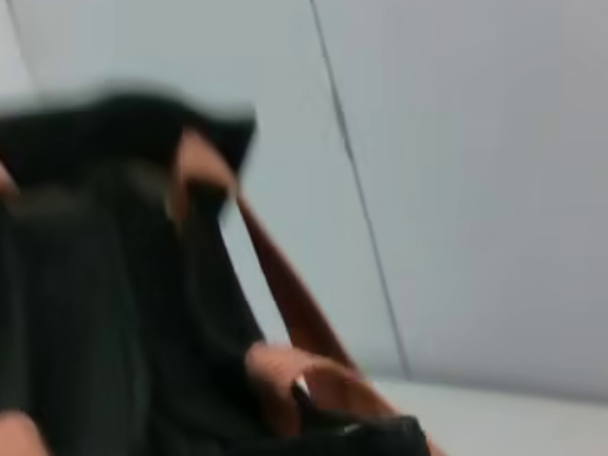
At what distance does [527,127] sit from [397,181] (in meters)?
0.120

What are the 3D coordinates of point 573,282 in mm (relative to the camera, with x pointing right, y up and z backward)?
(176, -36, -685)

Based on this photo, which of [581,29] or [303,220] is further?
[303,220]

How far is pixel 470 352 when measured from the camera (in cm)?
76.6

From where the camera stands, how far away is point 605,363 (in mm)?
690

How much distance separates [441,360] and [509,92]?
0.737 ft

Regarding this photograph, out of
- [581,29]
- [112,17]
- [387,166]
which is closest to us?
[581,29]

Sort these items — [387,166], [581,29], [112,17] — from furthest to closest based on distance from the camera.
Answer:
1. [112,17]
2. [387,166]
3. [581,29]

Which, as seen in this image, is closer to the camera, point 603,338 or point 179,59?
point 603,338

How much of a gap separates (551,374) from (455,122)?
0.613 ft

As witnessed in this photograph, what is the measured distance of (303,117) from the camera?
0.801 meters

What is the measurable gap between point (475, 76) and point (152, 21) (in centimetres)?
32.7

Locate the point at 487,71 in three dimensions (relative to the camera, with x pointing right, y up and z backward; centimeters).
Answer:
(12.0, 10.3, -67.7)

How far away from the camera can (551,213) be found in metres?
0.679

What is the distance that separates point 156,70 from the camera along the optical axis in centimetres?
90.3

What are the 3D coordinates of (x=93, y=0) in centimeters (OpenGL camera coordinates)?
(-19.4, 21.0, -92.9)

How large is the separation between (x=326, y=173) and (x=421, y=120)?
4.23 inches

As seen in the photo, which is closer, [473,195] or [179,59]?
[473,195]

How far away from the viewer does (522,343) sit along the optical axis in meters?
0.731

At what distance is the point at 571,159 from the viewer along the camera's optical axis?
65.6 centimetres

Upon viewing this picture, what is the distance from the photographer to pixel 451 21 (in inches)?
26.89

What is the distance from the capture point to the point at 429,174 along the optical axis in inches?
28.97
